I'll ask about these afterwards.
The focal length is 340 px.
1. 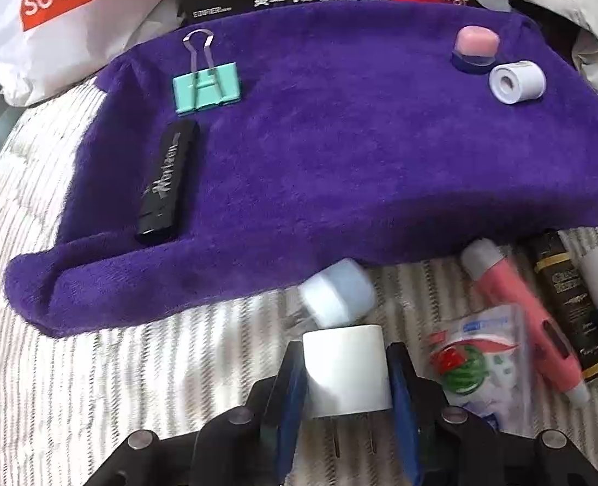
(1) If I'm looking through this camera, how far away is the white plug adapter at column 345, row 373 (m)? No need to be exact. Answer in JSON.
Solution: {"value_m": 0.10}
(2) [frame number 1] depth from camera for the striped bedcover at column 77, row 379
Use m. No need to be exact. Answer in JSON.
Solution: {"value_m": 0.13}
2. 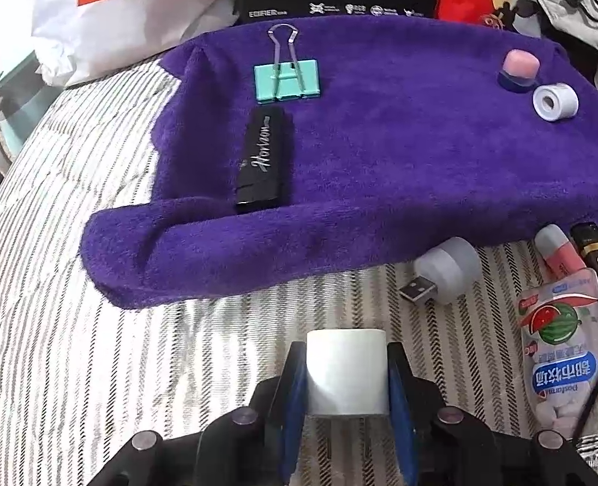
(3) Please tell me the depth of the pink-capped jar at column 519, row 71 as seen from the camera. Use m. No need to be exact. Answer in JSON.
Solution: {"value_m": 0.21}
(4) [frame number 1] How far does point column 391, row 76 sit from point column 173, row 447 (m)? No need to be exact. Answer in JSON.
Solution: {"value_m": 0.24}
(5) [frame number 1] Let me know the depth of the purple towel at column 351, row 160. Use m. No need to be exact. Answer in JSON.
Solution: {"value_m": 0.17}
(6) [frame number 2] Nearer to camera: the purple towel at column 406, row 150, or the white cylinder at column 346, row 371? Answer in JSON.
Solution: {"value": "white cylinder"}
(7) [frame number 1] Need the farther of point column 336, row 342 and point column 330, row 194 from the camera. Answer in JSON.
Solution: {"value": "point column 330, row 194"}
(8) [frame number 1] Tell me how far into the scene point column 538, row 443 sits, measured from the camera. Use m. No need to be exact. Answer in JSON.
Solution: {"value_m": 0.05}
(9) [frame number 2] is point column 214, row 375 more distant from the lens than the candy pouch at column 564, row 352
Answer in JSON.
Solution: {"value": true}
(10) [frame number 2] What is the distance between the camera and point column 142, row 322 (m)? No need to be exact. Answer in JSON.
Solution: {"value_m": 0.14}
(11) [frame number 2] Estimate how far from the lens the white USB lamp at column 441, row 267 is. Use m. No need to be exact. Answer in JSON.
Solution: {"value_m": 0.12}
